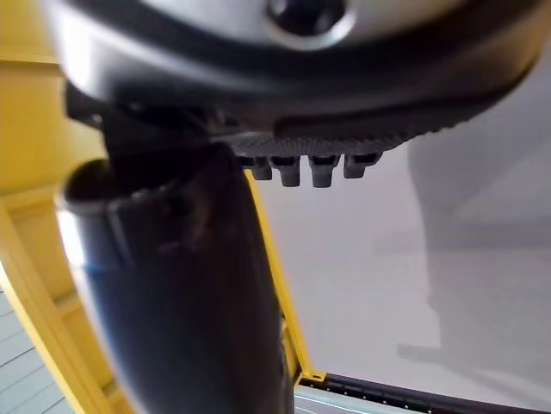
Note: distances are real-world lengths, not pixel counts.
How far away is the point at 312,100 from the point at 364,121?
0.016m

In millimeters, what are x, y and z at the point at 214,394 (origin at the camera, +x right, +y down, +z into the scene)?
(-16, 44, 62)

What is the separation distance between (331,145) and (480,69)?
0.041m

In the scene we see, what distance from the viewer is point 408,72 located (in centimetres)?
6.5

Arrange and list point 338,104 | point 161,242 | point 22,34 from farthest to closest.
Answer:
point 22,34 → point 338,104 → point 161,242

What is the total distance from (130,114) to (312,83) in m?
0.046

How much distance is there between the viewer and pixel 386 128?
72mm

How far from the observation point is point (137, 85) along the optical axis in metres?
0.067

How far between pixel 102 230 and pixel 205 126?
0.036 metres

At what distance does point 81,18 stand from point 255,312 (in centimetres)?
7.6

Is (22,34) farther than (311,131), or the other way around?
(22,34)

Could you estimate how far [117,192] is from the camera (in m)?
0.046

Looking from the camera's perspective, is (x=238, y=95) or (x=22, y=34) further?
(x=22, y=34)

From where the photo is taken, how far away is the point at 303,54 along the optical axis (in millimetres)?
59

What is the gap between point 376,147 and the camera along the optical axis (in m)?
0.089

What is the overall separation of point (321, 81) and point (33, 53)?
0.167 meters

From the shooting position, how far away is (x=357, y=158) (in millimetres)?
143

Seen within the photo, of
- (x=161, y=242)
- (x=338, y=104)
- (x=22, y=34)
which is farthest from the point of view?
(x=22, y=34)

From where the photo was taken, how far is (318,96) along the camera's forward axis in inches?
2.53

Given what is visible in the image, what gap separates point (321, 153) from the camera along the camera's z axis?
103mm

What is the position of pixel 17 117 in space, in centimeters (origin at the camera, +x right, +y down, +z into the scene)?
(-15.3, -5.4, 14.8)

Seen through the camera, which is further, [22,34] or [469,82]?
[22,34]

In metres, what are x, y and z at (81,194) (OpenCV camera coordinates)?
(-0.035, -0.003, 0.045)
